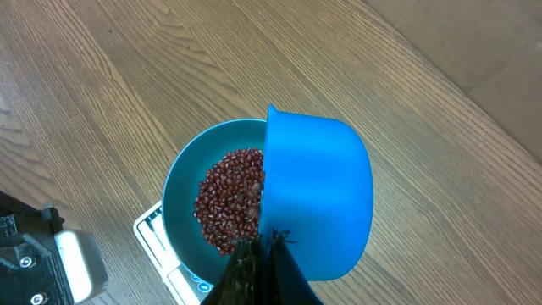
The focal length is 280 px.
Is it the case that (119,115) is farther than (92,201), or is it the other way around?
(119,115)

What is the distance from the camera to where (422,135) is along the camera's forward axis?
0.38 m

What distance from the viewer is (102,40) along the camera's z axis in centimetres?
43.4

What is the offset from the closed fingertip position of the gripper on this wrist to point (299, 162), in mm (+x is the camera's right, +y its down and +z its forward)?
(12, -31, 14)

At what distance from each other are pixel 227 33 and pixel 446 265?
447 mm

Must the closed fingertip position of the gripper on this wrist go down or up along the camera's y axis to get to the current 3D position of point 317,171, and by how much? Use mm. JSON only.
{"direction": "up", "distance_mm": 27}

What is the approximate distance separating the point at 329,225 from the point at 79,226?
0.39 meters

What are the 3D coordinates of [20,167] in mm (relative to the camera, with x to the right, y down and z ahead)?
(-352, 23, 386)

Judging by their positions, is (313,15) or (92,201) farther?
(313,15)

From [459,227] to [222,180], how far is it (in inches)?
12.21

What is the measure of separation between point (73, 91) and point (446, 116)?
1.814 feet

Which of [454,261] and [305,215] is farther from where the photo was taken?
[454,261]

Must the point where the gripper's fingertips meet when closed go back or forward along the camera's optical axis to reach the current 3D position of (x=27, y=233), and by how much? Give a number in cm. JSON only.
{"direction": "forward", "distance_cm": 4.9}

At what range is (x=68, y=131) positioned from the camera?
0.40 meters

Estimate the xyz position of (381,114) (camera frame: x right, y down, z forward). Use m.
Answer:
(0.162, -0.052, 0.393)

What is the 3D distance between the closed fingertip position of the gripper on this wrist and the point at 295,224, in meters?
0.01

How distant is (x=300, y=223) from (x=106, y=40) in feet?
1.55

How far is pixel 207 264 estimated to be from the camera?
27.9cm

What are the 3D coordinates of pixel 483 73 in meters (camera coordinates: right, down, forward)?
(0.284, -0.103, 0.358)

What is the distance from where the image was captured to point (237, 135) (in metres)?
0.31

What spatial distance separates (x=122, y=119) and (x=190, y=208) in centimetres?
19.1

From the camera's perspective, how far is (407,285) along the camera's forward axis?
33.8 cm

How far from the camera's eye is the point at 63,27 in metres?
0.44

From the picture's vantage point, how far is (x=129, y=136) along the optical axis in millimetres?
393

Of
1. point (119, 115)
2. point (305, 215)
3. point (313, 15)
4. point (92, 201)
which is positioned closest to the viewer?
point (305, 215)

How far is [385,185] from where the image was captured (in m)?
0.37

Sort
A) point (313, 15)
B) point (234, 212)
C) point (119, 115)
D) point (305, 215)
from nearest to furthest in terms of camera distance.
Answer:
point (305, 215)
point (234, 212)
point (119, 115)
point (313, 15)
